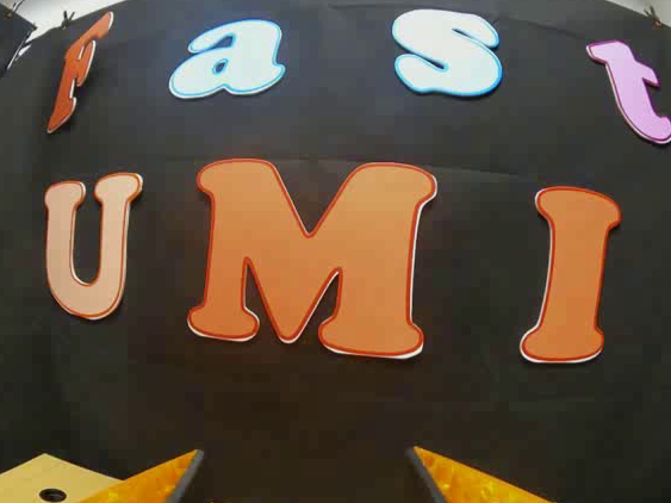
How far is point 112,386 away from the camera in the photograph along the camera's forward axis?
23.44 inches

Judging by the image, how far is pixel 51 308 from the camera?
56.2cm

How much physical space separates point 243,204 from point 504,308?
0.44 m

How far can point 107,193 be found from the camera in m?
0.60

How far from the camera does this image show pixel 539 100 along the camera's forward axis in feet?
1.86

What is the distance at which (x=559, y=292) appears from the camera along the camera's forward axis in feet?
1.74

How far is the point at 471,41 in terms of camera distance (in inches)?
23.10

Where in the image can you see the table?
[12,498]

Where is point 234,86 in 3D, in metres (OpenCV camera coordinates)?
(-0.171, -0.337, 0.604)

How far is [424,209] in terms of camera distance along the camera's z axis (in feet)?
1.82

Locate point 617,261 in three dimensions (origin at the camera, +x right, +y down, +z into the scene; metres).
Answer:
(0.484, 0.004, 0.522)

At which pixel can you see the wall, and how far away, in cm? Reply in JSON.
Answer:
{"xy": [310, 409], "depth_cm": 54.6}

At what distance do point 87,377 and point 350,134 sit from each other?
68.6 cm

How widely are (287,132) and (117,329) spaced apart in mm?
492

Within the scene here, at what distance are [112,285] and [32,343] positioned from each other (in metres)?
0.22

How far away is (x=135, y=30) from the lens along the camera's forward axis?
63.9 cm
